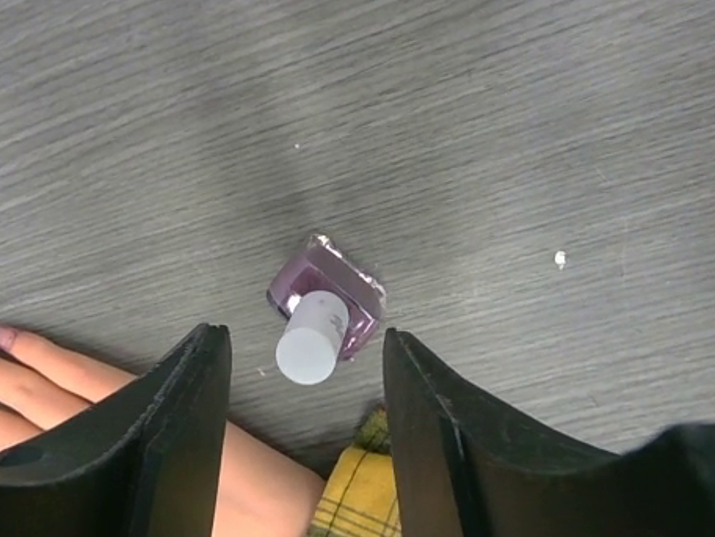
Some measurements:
estimated 3D distance, the spot at <303, 115> to the spot at <424, 120>: 0.039 m.
distance from the spot at <709, 413> to the spot at <406, 43>: 0.166 m.
depth to the spot at <424, 120>: 0.200 m.
the spot at <406, 43> camera depth: 0.194 m.
line length the spot at <52, 225> to the spot at <61, 211>: 0.007 m.
the spot at <475, 481> vs the spot at <303, 115> farther: The spot at <303, 115>.
range to the spot at <61, 211>: 0.217 m.
the spot at <52, 225> distance to camera: 0.219 m.
